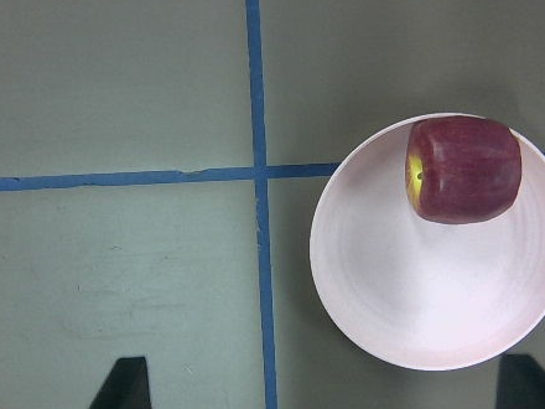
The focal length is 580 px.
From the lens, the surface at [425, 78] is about 44 centimeters away.
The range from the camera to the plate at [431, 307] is 46 centimeters.
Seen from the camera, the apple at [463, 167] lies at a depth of 38 centimeters.
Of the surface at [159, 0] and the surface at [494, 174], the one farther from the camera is the surface at [159, 0].
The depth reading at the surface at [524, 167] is 43 centimeters.
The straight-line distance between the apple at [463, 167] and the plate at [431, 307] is 14 centimeters.
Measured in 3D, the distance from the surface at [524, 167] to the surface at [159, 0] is 30 centimeters.
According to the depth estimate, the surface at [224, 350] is 48 centimeters from the camera.
